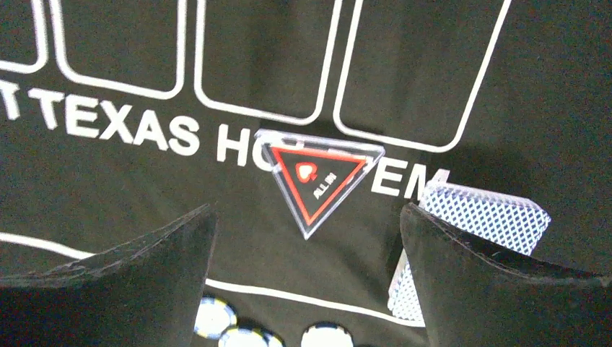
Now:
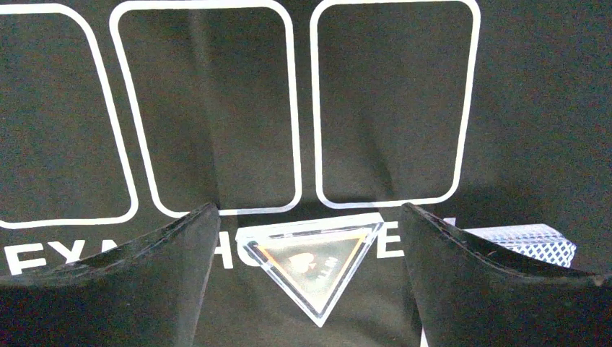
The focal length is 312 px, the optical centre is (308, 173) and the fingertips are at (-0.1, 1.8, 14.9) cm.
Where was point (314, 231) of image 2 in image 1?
[323, 146]
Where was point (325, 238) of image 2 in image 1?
[330, 155]
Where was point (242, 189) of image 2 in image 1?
[272, 95]
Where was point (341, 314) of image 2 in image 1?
[326, 235]
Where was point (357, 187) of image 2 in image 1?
[369, 119]
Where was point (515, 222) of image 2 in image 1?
[504, 189]
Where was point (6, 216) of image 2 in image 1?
[75, 66]
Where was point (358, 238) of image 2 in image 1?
[359, 162]
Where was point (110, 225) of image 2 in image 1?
[153, 99]
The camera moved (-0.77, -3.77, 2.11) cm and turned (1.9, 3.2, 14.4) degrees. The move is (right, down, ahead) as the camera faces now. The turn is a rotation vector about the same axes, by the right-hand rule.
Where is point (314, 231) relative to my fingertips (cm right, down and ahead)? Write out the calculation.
Match in image 1: (323, 146)
Lens distortion: small
Corrected for the turn = (323, 146) rotated by (-1.9, -3.2, -14.4) degrees = (300, 156)
Shift in y = 156 − 231 = -75 px
Pixels from centre = 156 − 173 = -17 px
Depth = (focal length × move down − pixels from centre × move ahead) / shift = (312 × (-3.77) − (-17) × 2.11) / (-75) = (-1176.24 − (-35.87)) / (-75) = -1140.37 / (-75) = 15.2 cm
Right of the camera = (x − centre x) × depth / focal length = (314 − 308) × 15.2 / 312 = 0.3 cm
Down from the camera = (y − centre y) × depth / focal length = (231 − 173) × 15.2 / 312 = 2.8 cm
Offset = (right, down, depth) − fingertips = (0.3, 2.8, 15.2) − (-0.1, 1.8, 14.9) = (0.4, 1.0, 0.3) cm
Would closing now pinch that exact spot? yes
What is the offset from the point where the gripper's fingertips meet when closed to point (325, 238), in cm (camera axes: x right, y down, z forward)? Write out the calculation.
Match in image 1: (330, 155)
Lens distortion: small
Corrected for the turn = (330, 155) rotated by (-1.9, -3.2, -14.4) degrees = (309, 163)
Shift in y = 163 − 238 = -75 px
Pixels from centre = 163 − 173 = -10 px
Depth = (focal length × move down − pixels from centre × move ahead) / shift = (312 × (-3.77) − (-10) × 2.11) / (-75) = (-1176.24 − (-21.1)) / (-75) = -1155.14 / (-75) = 15.4 cm
Right of the camera = (x − centre x) × depth / focal length = (325 − 308) × 15.4 / 312 = 0.8 cm
Down from the camera = (y − centre y) × depth / focal length = (238 − 173) × 15.4 / 312 = 3.2 cm
Offset = (right, down, depth) − fingertips = (0.8, 3.2, 15.4) − (-0.1, 1.8, 14.9) = (0.9, 1.4, 0.5) cm
Would closing now pinch that exact spot? maybe
